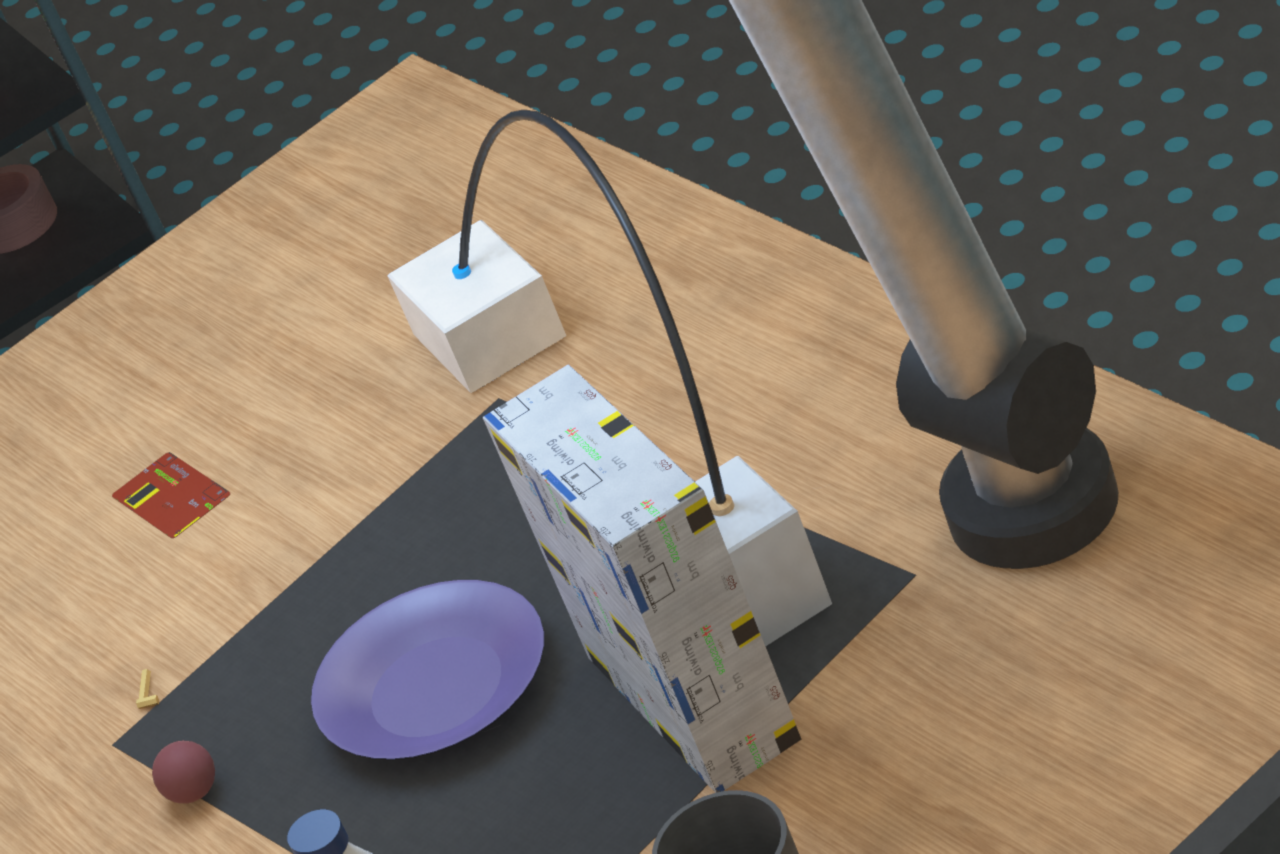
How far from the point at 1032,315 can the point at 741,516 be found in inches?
48.84

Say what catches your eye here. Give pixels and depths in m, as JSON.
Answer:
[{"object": "card", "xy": [171, 495], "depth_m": 2.425}, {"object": "ball", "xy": [183, 772], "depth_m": 2.147}]

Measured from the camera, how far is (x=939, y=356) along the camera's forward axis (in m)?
2.014

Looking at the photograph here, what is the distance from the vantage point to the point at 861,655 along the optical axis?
2.089 meters

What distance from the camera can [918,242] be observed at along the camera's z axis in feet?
6.374

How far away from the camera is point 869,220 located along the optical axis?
6.340ft

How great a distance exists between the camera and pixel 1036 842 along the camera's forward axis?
193.2 cm

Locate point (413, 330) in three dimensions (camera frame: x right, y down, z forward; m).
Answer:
(-0.164, -0.070, 2.471)

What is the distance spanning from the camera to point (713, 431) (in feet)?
7.532

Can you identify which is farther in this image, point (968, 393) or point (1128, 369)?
point (1128, 369)

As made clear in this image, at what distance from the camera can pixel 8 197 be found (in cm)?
395.0

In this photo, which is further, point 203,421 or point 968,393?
point 203,421

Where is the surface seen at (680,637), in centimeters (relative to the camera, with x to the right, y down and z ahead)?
(2.3, 12.1, 196.3)

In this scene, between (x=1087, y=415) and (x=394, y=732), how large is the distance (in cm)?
48.1

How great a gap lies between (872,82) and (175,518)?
0.748 metres

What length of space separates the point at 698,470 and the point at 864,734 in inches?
11.62

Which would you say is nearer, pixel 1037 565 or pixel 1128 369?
pixel 1037 565

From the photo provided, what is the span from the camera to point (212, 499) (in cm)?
240.7
